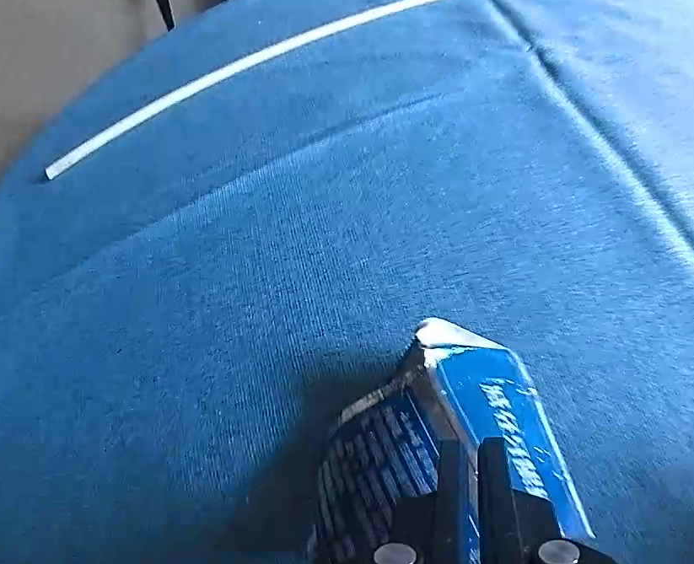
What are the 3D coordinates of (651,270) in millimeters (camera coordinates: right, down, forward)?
(128, -7, 192)

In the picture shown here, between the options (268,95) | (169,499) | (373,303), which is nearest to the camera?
(169,499)

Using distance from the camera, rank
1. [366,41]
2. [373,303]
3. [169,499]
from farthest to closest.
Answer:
[366,41] > [373,303] > [169,499]

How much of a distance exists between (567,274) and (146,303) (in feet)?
0.599

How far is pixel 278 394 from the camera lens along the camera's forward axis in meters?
0.184

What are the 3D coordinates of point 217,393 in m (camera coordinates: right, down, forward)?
(-0.050, 0.040, 0.188)

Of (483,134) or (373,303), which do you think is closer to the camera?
(373,303)

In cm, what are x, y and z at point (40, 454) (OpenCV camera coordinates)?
(-13.4, 6.7, 18.2)

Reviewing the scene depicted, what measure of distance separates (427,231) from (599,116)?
13.7cm

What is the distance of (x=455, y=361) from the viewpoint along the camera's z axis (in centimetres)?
15.9

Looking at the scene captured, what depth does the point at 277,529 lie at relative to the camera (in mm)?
154

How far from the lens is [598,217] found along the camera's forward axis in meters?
0.213

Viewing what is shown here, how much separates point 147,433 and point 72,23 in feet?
1.825

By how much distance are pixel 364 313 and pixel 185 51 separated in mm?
304

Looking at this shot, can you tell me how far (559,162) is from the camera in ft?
0.785

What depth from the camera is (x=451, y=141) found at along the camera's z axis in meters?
0.258

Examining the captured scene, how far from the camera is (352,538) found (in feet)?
0.434

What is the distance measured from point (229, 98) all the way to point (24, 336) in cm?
19.0

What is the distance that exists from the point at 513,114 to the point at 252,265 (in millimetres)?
165

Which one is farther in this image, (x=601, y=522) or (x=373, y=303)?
(x=373, y=303)

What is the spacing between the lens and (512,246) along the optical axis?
0.210 m

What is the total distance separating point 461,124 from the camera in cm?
26.7
